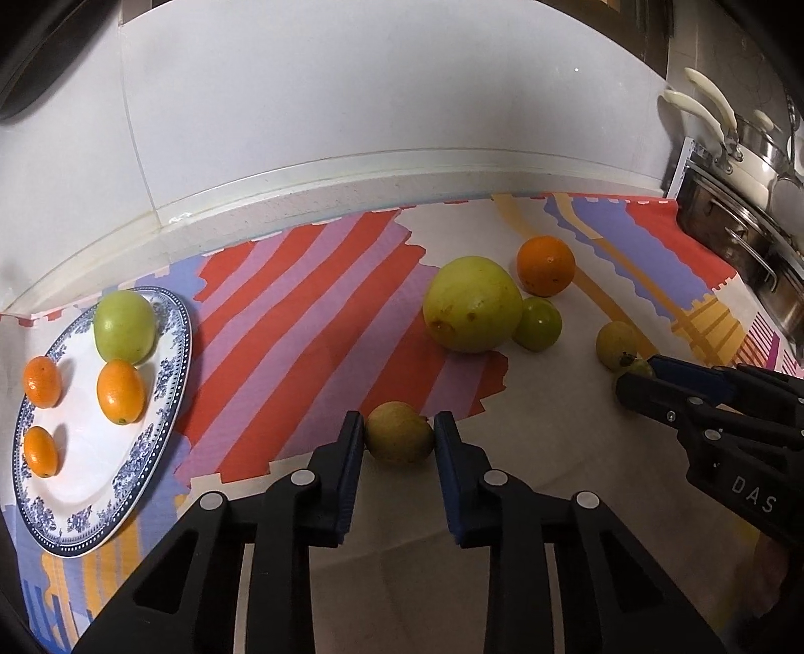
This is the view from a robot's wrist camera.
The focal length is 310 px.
- How wide does the large yellow-green fruit at pixel (473, 301) measure? Reply in plain English.
- 4.7 cm or so.
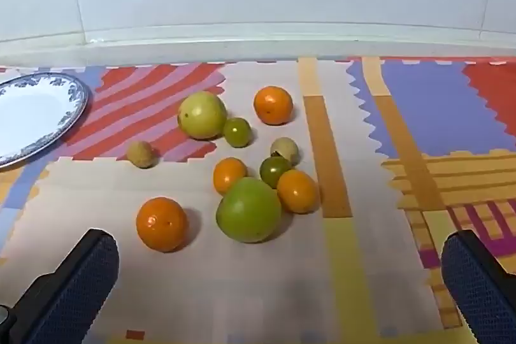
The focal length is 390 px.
- How wide does the green apple at pixel (202, 112) measure? Reply in plain English.
- 4.9 cm or so.
